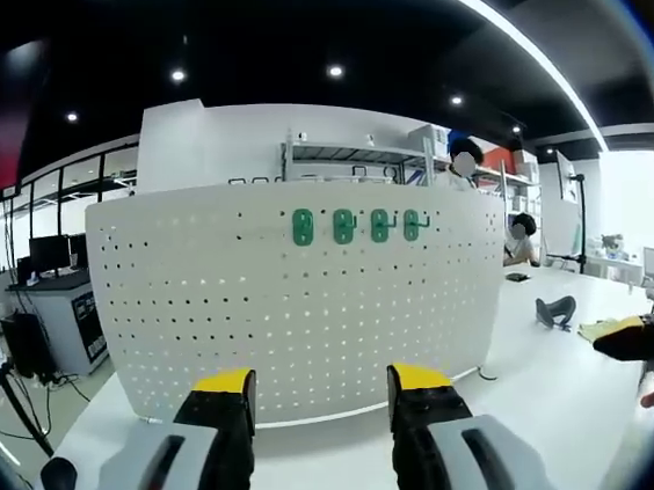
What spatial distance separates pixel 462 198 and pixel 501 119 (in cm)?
402.8

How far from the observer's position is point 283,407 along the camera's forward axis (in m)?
0.31

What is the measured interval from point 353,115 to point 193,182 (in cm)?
208.4

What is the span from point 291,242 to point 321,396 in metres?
0.24

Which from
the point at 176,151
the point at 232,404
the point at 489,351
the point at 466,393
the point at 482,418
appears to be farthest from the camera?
the point at 176,151

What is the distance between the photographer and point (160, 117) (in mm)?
2019

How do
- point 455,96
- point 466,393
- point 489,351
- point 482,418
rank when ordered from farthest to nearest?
point 455,96, point 489,351, point 466,393, point 482,418

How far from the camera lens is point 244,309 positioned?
28.8cm

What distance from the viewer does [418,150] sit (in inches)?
108.56

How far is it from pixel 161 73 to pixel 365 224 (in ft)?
9.86

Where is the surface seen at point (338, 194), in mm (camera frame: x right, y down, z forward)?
(14, -64, 305)

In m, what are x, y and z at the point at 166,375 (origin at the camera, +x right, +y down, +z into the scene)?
(-0.235, 0.191, 0.264)

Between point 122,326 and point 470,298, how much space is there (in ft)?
1.87

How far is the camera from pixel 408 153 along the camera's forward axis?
7.978 ft

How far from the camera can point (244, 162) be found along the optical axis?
97.86 inches

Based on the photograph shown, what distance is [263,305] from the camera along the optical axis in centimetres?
29.4

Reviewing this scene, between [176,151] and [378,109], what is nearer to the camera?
[176,151]

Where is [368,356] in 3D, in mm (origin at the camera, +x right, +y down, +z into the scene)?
(63, 167, 339)

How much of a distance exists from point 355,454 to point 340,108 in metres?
3.23

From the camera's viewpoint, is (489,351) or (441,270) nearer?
(441,270)

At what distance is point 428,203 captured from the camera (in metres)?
0.34

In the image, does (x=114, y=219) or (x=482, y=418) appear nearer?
(x=482, y=418)

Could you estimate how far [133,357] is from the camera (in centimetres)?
24.9
